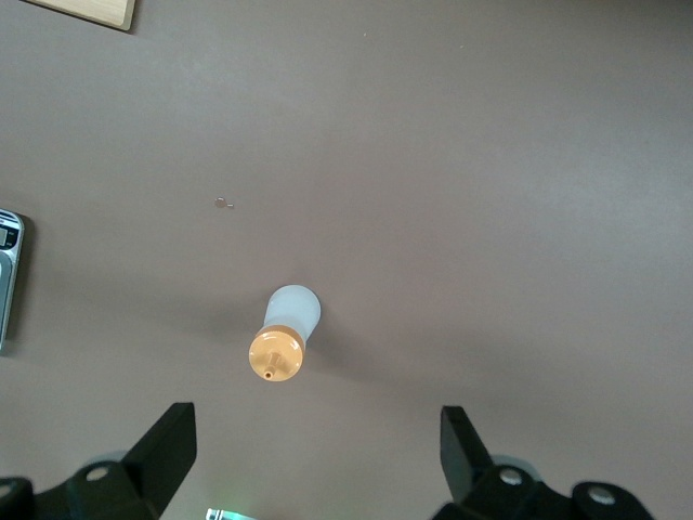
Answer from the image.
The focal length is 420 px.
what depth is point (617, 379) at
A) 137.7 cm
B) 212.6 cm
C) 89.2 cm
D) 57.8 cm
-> D
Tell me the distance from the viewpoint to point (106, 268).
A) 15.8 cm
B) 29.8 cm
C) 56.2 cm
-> C
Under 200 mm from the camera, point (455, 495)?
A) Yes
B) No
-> A
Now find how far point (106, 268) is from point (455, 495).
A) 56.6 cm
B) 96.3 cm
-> A
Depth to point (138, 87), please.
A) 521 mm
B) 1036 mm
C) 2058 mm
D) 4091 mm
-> A
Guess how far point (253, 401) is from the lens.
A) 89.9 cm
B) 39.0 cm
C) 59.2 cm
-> C
